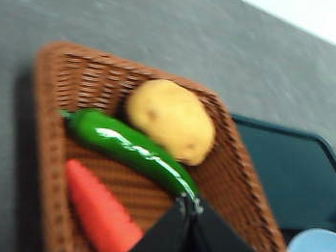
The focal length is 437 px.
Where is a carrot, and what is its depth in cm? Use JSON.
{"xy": [102, 220], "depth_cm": 30.1}
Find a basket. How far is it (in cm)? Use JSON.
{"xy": [56, 180], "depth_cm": 26.7}
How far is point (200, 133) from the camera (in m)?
0.385
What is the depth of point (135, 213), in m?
0.351
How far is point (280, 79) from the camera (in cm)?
72.5
